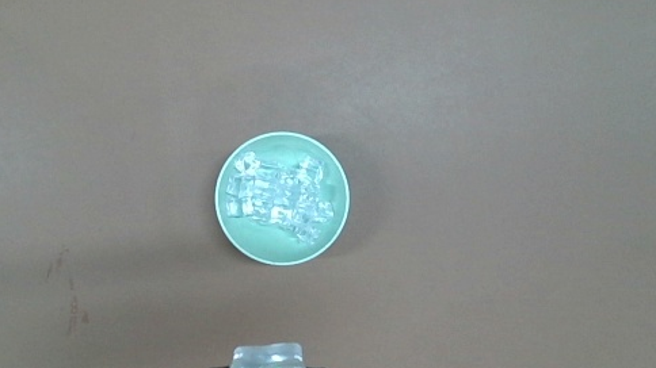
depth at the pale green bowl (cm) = 56
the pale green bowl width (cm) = 14
